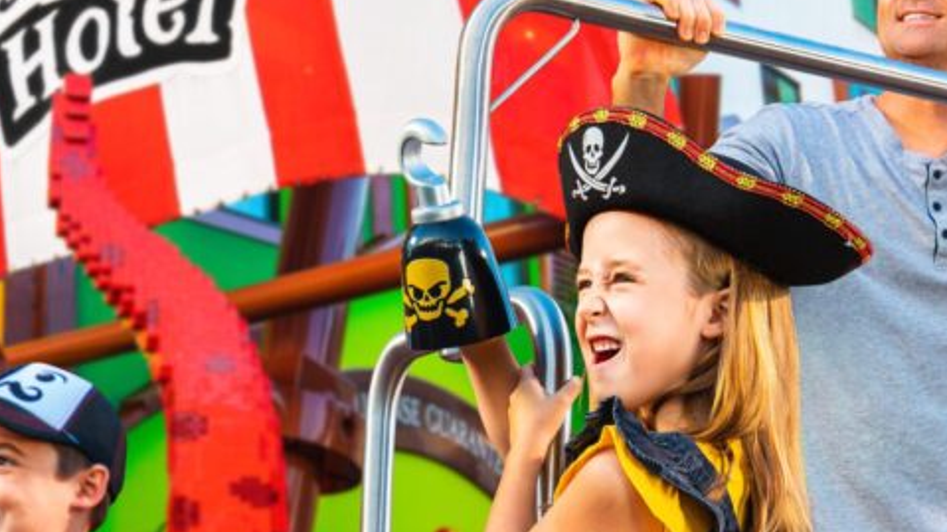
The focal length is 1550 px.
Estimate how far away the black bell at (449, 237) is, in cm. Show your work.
Opposite edges: (411, 123), (466, 347)
Actual size ~ 21.3 cm
Apparent size = sqrt((466 - 411)**2 + (347 - 123)**2) = 231 px
Distance = focal length * actual size / apparent size = 1550 * 21.3 / 231 = 142.9 cm
